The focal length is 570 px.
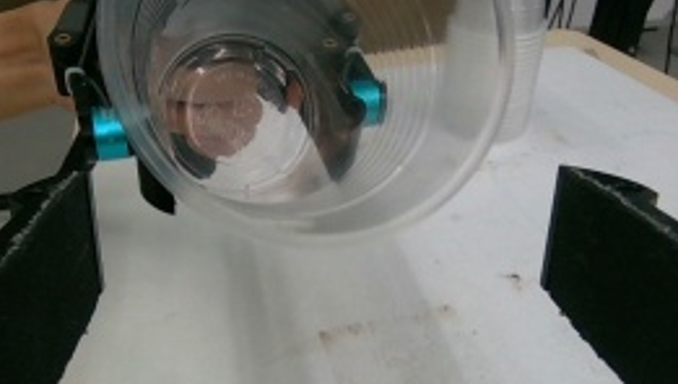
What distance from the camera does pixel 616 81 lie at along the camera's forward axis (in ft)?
1.837

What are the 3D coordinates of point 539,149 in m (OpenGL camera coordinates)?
(0.153, 0.034, -0.462)

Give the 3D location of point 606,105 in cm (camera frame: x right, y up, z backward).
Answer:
(22.9, 7.6, -52.1)

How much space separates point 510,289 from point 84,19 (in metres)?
0.264

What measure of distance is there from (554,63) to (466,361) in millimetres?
402

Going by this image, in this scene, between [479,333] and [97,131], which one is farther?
[479,333]

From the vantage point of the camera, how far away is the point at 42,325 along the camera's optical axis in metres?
0.070

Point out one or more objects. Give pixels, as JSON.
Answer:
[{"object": "cup", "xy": [302, 45]}]

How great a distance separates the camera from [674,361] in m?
0.078

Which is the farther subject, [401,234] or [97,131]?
[401,234]

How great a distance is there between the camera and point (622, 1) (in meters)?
1.413

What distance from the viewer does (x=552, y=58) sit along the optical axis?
610 mm

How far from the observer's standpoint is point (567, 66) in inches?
23.34

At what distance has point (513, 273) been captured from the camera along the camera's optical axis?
0.345 metres

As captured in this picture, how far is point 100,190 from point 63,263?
1.194ft

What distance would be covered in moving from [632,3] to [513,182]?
121.4cm

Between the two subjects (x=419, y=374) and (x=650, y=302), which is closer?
(x=650, y=302)

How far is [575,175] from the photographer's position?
0.098 meters
